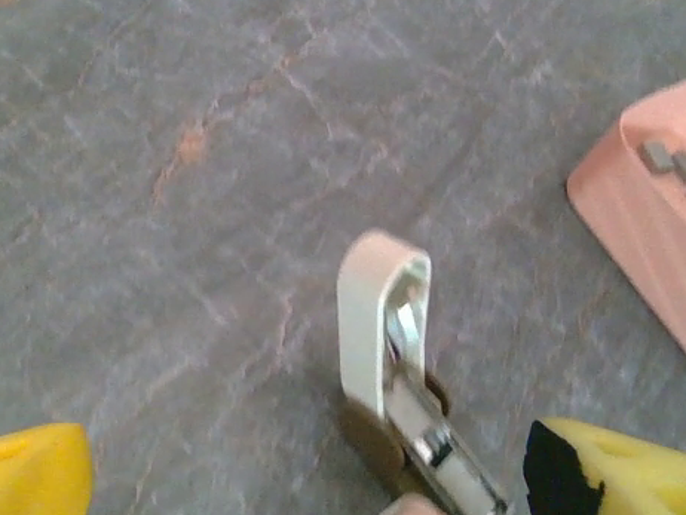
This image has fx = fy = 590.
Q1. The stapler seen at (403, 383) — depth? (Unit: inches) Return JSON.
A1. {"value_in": 7.4}

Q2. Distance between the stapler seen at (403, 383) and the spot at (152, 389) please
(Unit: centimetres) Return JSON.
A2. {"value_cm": 7.9}

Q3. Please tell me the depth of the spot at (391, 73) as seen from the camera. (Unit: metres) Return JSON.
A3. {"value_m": 0.284}

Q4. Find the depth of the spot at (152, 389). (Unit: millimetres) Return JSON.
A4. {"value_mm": 180}

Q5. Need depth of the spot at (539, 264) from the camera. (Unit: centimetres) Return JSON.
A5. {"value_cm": 26.3}

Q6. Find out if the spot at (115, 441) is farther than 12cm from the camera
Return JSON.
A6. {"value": true}

